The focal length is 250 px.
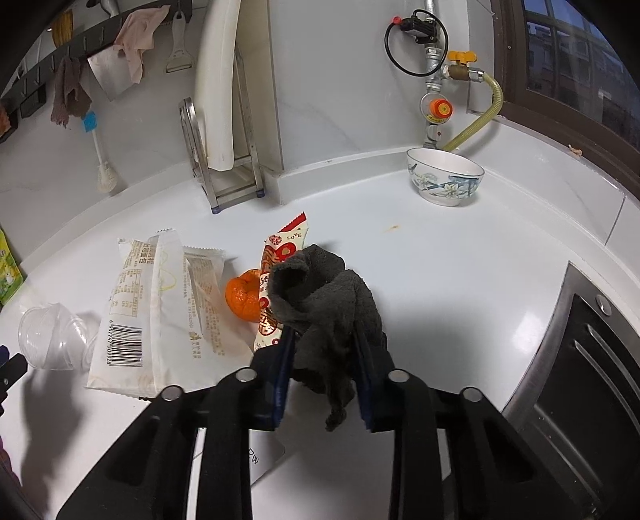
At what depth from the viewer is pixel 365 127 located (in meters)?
0.327

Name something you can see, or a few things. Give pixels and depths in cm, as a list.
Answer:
- dark grey crumpled cloth [320, 297]: 11.1 cm
- white worktop [460, 288]: 19.8 cm

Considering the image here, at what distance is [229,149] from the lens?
21.0 centimetres

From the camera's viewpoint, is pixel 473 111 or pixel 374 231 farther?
pixel 473 111

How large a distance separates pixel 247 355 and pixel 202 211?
0.875 ft

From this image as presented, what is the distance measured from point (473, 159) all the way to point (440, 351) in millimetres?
382

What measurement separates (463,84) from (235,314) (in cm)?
48.8

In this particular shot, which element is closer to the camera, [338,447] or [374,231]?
[338,447]

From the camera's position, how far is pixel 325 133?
0.300 metres

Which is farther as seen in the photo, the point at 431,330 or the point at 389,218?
the point at 389,218

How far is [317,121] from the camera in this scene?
28.3 cm

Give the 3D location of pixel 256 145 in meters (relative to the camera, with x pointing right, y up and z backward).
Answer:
(-0.090, 0.177, -0.301)

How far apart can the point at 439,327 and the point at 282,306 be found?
0.420 ft

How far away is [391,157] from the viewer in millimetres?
377

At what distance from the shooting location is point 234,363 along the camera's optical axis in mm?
130

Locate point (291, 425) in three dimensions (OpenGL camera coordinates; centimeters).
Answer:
(-1.8, -9.0, -12.6)

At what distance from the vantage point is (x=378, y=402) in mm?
68

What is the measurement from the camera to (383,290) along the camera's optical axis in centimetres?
20.2
